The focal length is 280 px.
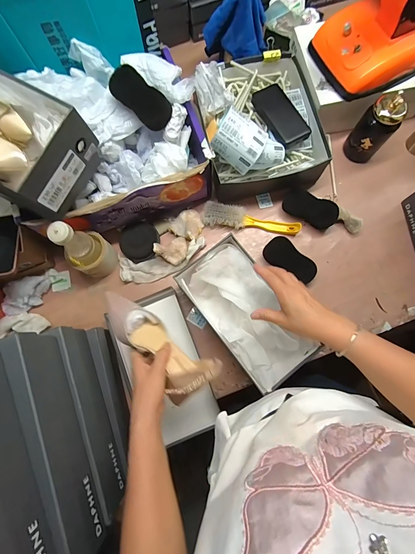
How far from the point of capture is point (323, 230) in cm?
66.8

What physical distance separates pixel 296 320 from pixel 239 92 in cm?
58.8

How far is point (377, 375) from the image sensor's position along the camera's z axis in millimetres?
371

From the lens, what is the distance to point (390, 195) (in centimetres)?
69.8

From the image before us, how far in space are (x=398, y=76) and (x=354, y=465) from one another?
2.544 feet

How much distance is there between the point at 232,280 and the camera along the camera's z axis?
1.849 feet

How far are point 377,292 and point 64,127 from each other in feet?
2.290

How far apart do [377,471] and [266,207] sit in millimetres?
568

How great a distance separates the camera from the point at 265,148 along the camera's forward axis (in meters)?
0.595

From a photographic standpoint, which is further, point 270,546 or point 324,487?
point 324,487

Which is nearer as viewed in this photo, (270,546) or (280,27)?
(270,546)

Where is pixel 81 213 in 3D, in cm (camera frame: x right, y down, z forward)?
(-24.9, -12.6, 54.7)

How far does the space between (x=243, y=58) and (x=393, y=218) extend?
533 millimetres

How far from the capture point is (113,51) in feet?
1.785

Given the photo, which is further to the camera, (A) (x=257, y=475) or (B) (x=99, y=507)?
(B) (x=99, y=507)

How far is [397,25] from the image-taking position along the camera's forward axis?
517 mm

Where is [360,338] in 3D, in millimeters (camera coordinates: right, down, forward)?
(209, 84, 379)

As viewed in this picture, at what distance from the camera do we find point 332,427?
0.314m

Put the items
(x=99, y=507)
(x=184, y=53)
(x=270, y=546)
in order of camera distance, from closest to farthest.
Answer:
(x=270, y=546), (x=99, y=507), (x=184, y=53)

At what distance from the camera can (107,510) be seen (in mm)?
407

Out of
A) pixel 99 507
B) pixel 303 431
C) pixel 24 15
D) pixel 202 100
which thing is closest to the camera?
pixel 303 431

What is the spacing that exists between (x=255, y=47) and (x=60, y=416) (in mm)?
855

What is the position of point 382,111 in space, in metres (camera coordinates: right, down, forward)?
(0.362, -0.344, 0.573)
